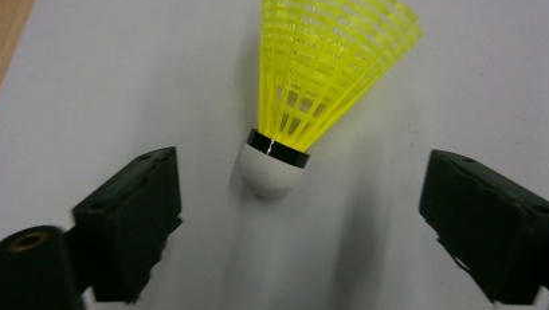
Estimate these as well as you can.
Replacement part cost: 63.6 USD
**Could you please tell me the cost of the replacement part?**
63.6 USD

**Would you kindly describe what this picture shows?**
A shuttlecock with a bright yellow mesh skirt, a black band and a white tip lies on a pale surface between the two dark fingers of a gripper.

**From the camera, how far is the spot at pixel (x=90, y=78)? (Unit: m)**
0.146

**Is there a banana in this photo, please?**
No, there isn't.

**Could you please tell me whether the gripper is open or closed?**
The gripper is open.

